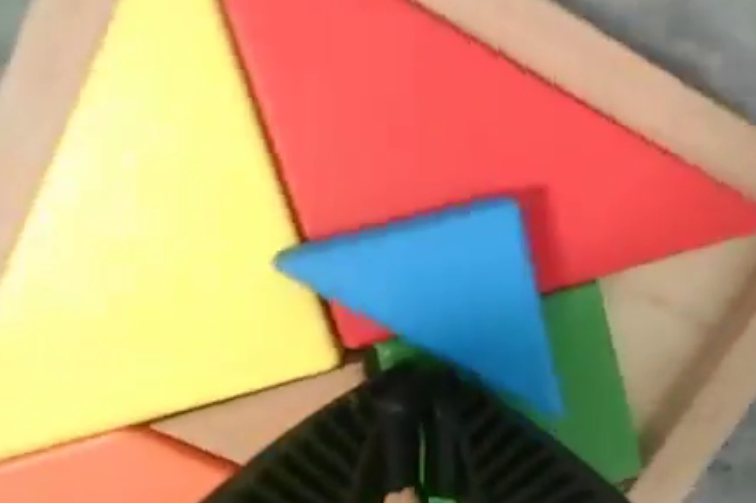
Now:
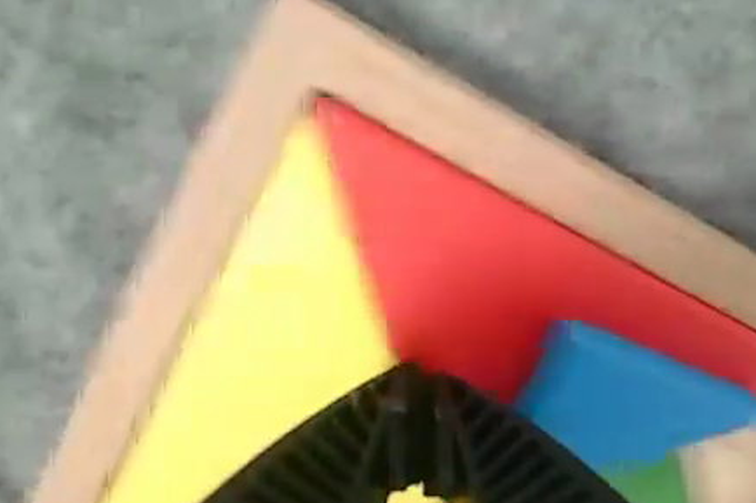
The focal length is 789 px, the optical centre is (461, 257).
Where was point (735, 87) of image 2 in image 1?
out of view
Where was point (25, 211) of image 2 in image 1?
out of view
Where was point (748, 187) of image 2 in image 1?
[667, 5]
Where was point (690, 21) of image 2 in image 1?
out of view
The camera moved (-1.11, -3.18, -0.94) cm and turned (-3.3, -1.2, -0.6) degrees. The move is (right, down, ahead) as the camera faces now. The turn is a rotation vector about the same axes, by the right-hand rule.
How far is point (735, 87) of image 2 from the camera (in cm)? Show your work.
Same point in image 1: out of view, so can't triangulate
Depth by eye: about 11.5 cm
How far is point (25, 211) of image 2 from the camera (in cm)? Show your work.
Same point in image 1: out of view, so can't triangulate
Depth by eye: about 13.2 cm
